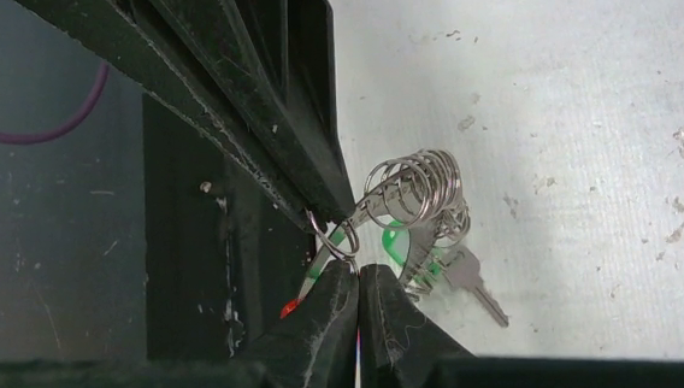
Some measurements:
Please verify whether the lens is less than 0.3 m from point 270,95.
yes
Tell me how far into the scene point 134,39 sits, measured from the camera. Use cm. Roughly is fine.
13
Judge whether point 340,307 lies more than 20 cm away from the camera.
no
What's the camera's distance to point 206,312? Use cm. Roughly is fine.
37
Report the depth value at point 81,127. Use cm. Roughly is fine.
45
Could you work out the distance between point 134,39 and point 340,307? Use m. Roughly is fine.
0.08
